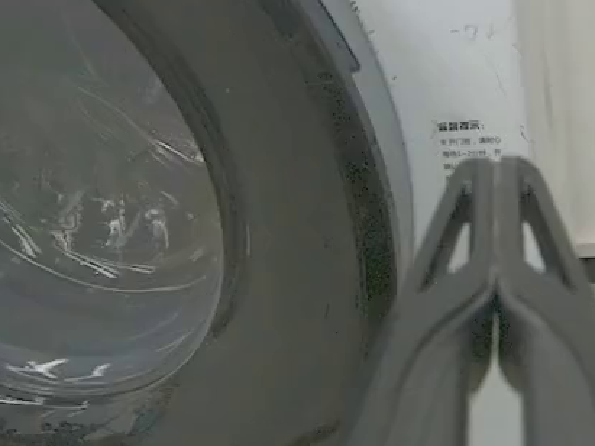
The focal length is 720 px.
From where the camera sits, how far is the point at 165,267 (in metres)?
0.464

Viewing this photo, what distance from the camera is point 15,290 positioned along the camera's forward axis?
0.534 meters

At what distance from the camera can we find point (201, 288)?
1.461 feet

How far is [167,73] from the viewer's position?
0.335 m

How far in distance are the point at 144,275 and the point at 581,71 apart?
0.580 meters

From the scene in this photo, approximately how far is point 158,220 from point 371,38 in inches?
7.68

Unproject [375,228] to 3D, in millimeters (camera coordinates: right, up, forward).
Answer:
(33, -2, 312)

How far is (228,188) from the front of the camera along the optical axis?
351 mm

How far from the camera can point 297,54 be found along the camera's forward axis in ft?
0.953

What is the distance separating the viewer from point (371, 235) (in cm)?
31.5

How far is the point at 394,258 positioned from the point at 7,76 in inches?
10.24

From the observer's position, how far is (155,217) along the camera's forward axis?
0.455 meters

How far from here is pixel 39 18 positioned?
41.0 cm

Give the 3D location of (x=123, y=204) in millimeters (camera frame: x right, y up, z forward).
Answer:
(-100, 12, 462)

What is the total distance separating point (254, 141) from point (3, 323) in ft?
0.961

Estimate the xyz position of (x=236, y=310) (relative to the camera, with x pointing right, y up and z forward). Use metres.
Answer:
(-0.029, -0.043, 0.385)
